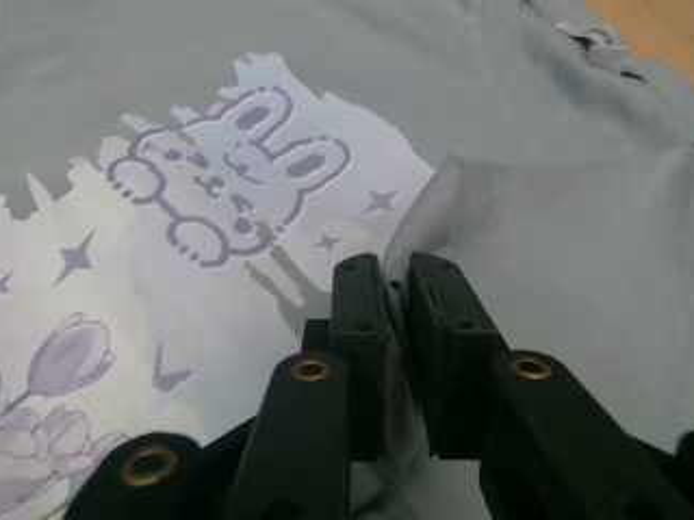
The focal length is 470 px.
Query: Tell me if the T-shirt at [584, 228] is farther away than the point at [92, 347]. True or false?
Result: true
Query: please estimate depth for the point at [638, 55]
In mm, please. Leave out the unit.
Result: 216
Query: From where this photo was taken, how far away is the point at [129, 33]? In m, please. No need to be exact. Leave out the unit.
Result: 0.19
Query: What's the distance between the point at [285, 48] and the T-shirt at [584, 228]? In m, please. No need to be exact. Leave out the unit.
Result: 0.14
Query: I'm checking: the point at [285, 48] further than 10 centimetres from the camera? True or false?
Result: true
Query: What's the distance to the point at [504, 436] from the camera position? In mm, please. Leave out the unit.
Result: 66
